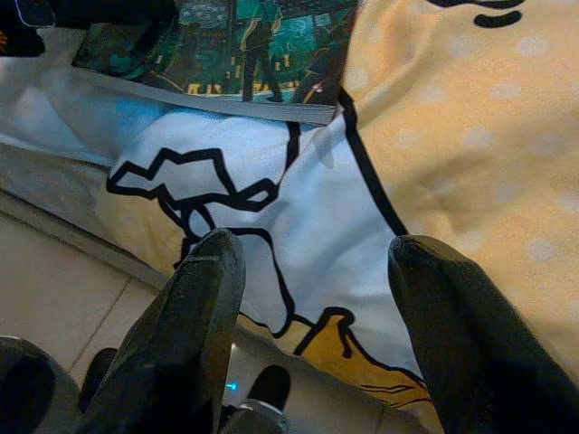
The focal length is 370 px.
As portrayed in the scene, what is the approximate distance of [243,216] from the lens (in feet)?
0.659

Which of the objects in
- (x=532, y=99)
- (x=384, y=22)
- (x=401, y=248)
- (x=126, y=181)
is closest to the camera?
(x=401, y=248)

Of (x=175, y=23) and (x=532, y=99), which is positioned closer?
(x=532, y=99)

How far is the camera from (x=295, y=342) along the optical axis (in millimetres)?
251

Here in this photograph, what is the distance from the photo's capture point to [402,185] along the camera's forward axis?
171 mm

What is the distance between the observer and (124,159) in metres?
0.224

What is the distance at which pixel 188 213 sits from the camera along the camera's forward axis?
8.48 inches

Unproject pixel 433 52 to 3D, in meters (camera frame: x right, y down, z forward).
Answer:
(0.069, -0.077, 0.174)

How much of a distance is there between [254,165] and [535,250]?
13.6 centimetres

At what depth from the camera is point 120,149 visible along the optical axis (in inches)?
9.04

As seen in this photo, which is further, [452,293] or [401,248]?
[401,248]

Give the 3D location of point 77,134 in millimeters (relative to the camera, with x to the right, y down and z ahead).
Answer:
(-145, -54, 249)

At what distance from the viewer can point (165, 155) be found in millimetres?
209

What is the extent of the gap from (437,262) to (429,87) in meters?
0.121

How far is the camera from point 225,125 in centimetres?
19.6

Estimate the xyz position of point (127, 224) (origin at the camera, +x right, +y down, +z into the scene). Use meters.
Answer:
(-0.109, 0.007, 0.245)

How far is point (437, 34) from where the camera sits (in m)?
0.176

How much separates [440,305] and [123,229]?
22.8cm

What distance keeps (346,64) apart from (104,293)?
2.339ft

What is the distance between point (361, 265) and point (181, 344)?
5.48 inches

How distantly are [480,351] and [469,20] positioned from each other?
0.170 meters

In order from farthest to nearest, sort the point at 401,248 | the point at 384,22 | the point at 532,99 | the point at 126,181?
the point at 126,181 > the point at 384,22 > the point at 532,99 > the point at 401,248

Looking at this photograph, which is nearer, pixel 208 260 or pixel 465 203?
pixel 208 260
